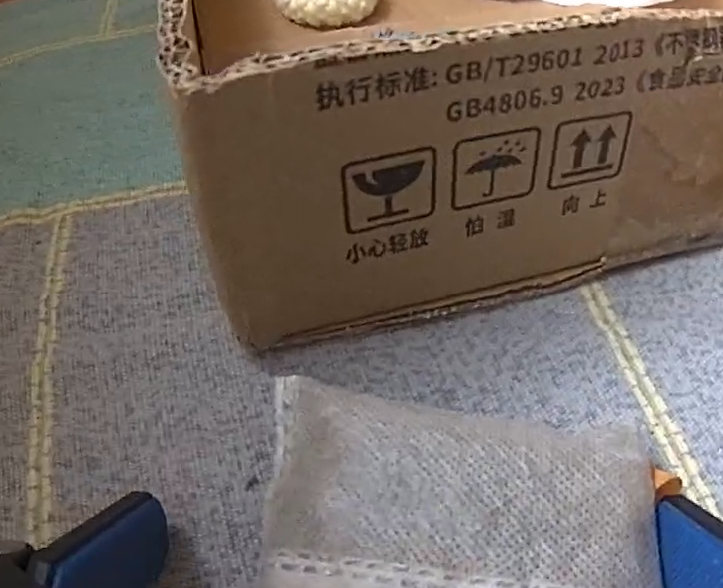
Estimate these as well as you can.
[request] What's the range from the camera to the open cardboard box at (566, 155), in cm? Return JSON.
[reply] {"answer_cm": 16.4}
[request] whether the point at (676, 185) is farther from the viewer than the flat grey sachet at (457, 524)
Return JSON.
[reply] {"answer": true}
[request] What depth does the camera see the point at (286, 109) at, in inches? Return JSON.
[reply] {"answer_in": 5.3}
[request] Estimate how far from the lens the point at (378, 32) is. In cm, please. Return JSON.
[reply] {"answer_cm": 26.9}
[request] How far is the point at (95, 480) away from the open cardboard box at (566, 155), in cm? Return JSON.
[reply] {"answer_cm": 13.3}
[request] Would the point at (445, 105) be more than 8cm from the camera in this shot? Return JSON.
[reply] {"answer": true}
